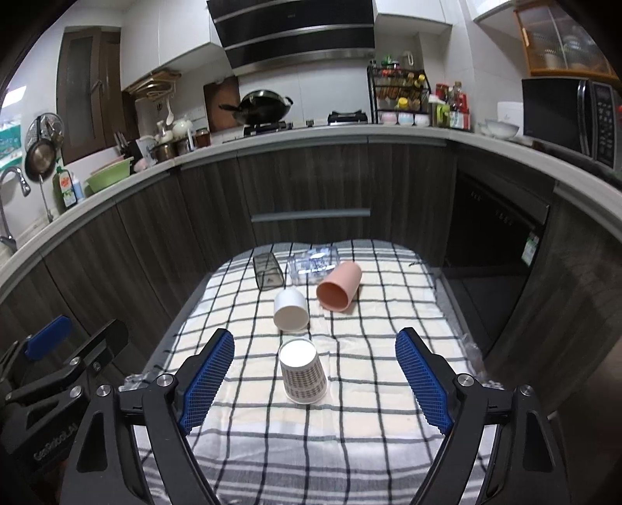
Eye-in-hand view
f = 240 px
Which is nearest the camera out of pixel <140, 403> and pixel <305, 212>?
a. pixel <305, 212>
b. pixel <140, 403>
b
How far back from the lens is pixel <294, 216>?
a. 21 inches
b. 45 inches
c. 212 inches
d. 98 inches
b
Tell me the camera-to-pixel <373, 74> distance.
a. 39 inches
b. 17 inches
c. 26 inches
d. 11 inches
a
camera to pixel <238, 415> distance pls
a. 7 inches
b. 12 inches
b
